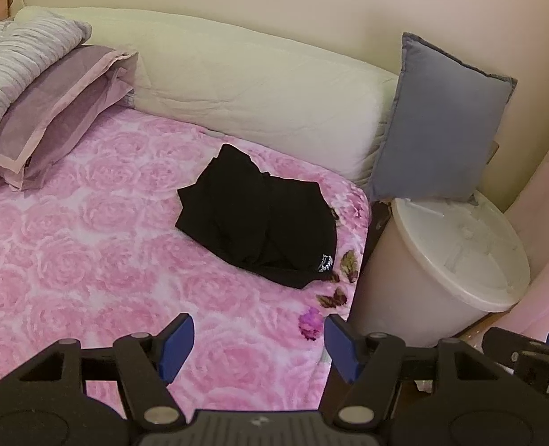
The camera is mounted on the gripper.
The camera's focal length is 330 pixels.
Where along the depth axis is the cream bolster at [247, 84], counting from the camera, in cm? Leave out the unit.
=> 79.8
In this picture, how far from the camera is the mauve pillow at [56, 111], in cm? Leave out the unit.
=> 64.6
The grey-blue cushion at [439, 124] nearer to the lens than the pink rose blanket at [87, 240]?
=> nope
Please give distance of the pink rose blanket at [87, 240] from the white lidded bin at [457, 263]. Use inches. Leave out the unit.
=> 33.6
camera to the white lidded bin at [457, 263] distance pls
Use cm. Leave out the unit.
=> 74.5
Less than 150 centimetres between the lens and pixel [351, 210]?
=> yep
